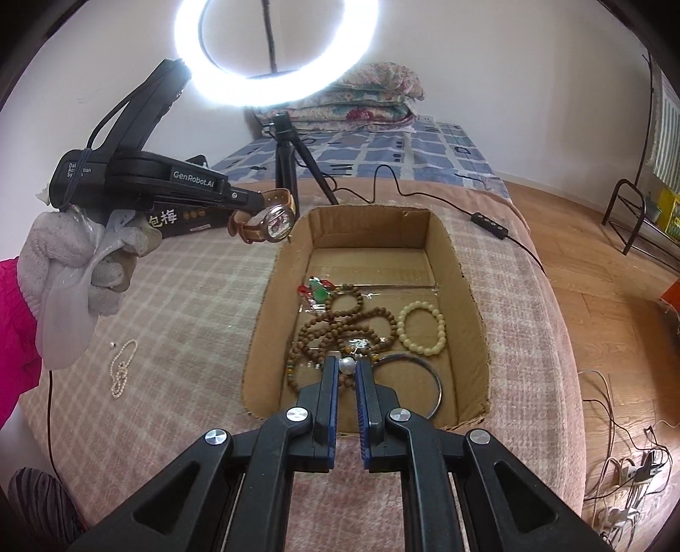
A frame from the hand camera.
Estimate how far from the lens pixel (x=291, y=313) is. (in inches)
10 inches.

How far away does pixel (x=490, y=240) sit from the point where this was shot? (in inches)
14 inches.

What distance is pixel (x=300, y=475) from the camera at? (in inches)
7 inches.

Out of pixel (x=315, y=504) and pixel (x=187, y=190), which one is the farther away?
Pixel (x=315, y=504).

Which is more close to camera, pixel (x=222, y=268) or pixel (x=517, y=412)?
Pixel (x=517, y=412).

